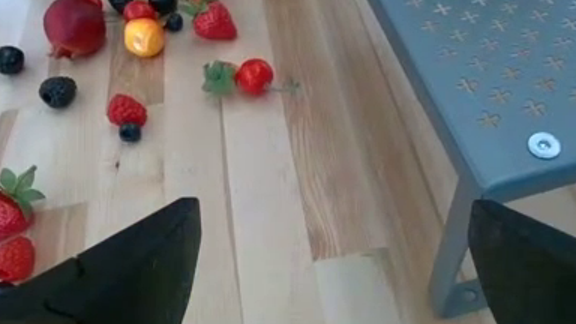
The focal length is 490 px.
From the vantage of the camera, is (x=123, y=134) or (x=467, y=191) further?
(x=123, y=134)

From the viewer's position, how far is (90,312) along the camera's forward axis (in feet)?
0.206

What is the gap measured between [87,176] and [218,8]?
0.160 meters

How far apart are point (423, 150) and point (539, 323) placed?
0.777 ft

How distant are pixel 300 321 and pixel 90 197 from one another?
0.532ft

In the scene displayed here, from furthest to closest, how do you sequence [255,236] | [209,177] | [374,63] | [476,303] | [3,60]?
[3,60], [374,63], [209,177], [255,236], [476,303]

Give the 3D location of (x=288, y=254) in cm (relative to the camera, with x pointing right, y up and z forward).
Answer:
(0.0, -5.3, 28.6)

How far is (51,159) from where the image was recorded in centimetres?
34.8

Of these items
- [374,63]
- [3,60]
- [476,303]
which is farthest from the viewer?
[3,60]

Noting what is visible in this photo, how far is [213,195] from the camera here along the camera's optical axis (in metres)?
0.314

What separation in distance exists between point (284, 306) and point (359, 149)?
0.111 meters

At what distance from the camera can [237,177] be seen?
1.046 ft

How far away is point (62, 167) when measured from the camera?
34.2 cm

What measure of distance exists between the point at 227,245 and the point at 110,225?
0.079 m

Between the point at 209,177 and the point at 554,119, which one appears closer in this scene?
the point at 554,119

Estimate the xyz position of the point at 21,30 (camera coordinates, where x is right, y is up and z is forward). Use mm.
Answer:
(-240, 119, 435)

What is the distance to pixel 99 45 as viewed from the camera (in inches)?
15.84

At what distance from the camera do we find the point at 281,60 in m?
0.372

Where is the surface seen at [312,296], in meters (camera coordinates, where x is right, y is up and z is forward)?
(0.013, -0.073, 0.271)

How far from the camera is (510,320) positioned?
0.300ft

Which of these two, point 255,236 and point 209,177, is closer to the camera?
point 255,236

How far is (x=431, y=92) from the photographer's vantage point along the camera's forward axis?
168 mm

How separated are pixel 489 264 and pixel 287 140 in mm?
239
